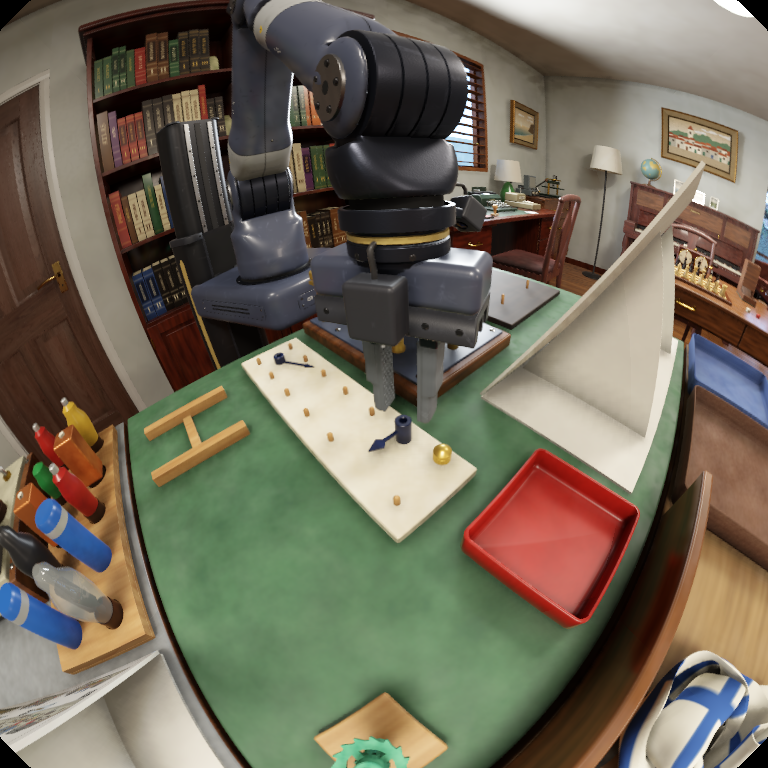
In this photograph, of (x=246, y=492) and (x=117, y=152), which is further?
(x=117, y=152)

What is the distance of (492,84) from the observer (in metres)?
1.809

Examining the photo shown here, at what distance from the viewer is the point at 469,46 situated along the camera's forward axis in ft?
4.775

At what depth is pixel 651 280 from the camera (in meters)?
0.195

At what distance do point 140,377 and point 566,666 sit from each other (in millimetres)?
1827

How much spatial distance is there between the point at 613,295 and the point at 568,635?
286mm

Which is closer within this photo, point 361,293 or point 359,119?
point 359,119

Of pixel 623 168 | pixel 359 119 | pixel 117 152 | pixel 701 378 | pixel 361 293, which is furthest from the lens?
pixel 623 168

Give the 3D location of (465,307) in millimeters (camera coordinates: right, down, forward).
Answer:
(44, -41, 161)

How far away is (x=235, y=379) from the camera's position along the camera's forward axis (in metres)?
0.398

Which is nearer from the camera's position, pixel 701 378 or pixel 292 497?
pixel 292 497

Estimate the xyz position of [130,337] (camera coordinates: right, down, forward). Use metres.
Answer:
(-1.244, -0.228, 1.181)

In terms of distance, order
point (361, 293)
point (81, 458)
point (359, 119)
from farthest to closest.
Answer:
point (81, 458), point (361, 293), point (359, 119)

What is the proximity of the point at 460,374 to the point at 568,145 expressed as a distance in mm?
4136

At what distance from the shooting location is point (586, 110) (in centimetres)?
206.6

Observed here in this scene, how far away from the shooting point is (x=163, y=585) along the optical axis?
0.176 metres

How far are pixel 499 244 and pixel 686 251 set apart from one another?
160.7cm

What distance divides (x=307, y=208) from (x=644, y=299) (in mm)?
1699

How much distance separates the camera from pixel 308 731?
0.335ft

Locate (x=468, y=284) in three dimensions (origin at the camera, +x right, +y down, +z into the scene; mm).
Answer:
(44, -51, 153)

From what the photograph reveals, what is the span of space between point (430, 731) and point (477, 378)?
34.6 centimetres

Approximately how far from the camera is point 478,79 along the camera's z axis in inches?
68.14

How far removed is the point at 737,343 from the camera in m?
0.677
